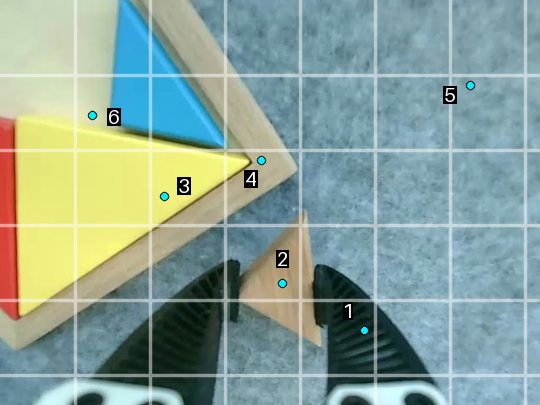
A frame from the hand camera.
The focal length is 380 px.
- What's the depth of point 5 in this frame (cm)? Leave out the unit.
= 11.7
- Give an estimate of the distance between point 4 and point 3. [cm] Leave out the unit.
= 3.2
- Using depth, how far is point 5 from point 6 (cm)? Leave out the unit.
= 11.6
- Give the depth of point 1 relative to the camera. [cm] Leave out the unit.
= 9.3
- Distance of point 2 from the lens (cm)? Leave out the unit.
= 11.2
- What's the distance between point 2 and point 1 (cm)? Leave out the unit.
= 2.8
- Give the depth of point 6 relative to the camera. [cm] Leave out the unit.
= 11.8
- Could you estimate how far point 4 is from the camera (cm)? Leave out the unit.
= 11.5
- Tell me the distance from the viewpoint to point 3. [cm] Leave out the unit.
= 11.8
